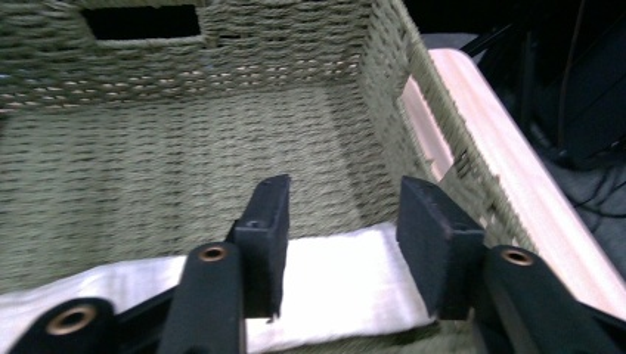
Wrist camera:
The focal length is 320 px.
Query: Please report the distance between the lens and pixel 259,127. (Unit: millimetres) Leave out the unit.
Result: 302
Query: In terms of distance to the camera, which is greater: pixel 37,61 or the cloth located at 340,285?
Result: pixel 37,61
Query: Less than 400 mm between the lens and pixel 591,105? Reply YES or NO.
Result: NO.
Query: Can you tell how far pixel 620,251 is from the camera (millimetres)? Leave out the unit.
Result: 1025
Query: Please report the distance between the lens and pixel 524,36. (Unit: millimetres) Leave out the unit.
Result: 1113
